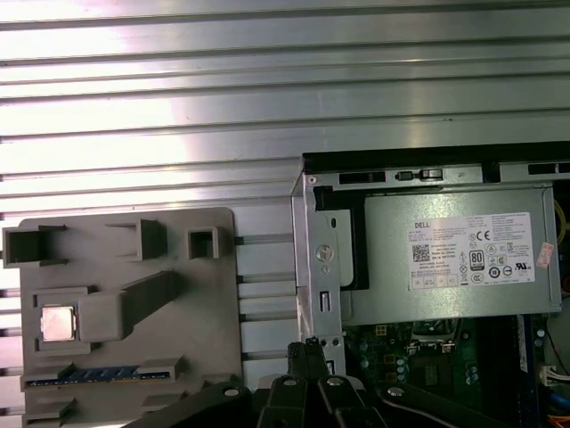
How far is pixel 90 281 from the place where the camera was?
0.356 metres

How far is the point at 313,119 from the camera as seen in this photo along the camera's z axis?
14.69 inches

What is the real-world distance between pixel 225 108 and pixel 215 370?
27.1cm

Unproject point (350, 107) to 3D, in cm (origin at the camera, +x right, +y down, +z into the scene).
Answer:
(7.0, -11.8, 37.5)

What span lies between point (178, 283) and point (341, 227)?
0.222 metres

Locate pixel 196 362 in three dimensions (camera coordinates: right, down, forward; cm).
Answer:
(-9.0, 14.6, 35.6)

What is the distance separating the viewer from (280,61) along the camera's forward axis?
1.229 feet

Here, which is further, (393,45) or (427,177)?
(393,45)

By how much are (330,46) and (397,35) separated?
0.074 metres

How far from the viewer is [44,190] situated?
0.365 metres

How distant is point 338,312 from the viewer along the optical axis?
0.196m

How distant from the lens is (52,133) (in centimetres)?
36.7

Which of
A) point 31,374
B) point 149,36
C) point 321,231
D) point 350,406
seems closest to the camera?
point 350,406

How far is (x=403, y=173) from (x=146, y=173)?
27.0 cm

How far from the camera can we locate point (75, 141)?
36.7cm

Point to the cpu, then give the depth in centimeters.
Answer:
[58,324], 34.1 centimeters

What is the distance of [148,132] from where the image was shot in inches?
14.53

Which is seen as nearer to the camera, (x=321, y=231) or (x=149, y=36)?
(x=321, y=231)
